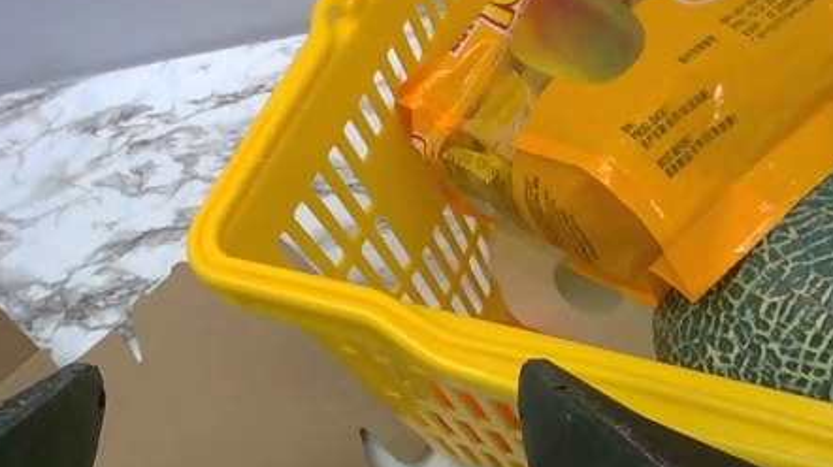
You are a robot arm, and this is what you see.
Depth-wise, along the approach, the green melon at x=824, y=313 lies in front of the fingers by 4.5 centimeters.
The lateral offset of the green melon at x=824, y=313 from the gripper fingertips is 14.6 centimeters right.
